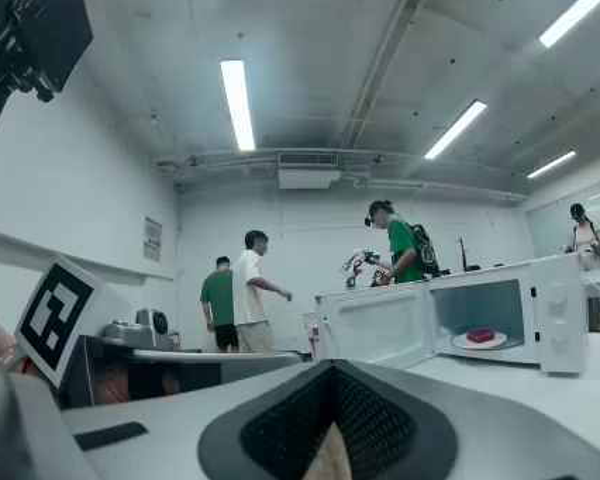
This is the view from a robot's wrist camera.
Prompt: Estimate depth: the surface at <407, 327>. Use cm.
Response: The depth is 54.4 centimeters.

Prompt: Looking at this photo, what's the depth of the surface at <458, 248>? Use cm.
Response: I'd estimate 375.5 centimeters.

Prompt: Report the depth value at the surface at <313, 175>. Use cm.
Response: I'd say 344.4 centimeters.

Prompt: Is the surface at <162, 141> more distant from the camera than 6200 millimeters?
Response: no

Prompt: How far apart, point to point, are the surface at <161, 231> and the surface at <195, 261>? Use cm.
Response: That's roughly 72.8 centimeters.

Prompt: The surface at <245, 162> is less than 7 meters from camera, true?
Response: yes

